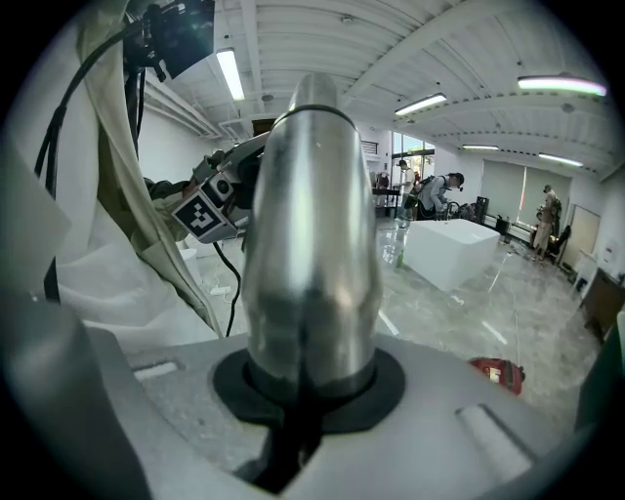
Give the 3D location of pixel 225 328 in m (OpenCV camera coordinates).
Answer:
(-0.687, 0.612, 0.960)

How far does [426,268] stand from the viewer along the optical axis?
1.38 meters

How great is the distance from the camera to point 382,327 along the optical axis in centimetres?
95.3

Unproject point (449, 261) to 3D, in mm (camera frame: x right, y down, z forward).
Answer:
(1278, 109, 1096)

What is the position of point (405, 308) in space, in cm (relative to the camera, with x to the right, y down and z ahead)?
(78.2, 49.8, 108.9)

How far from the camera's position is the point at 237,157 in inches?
5.83

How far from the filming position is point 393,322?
976 mm

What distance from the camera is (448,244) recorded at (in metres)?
1.09

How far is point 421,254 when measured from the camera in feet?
4.70

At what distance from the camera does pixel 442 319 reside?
2.969 feet

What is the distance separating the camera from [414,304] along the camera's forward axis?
111.0cm

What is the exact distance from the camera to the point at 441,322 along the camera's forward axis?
0.88 meters
